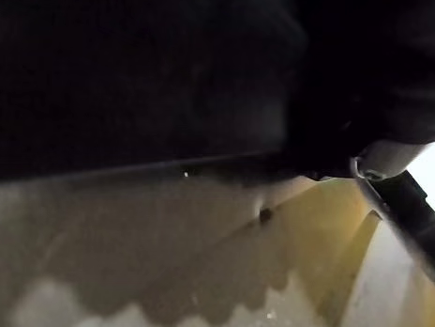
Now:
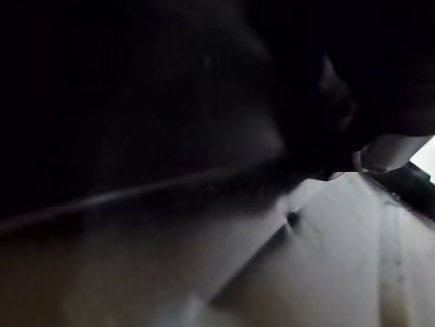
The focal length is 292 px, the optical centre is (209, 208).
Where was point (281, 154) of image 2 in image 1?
on the gripper
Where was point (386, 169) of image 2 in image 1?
on the gripper
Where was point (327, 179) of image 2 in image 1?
on the gripper
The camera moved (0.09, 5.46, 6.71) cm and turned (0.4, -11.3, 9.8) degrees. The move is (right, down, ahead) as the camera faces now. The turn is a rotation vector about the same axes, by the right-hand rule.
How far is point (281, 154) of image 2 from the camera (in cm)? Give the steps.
In image 1: it moves with the camera, so can't triangulate
Depth by eye: about 9.4 cm
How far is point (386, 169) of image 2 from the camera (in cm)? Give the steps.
In image 1: it moves with the camera, so can't triangulate
Depth by eye: about 8.3 cm
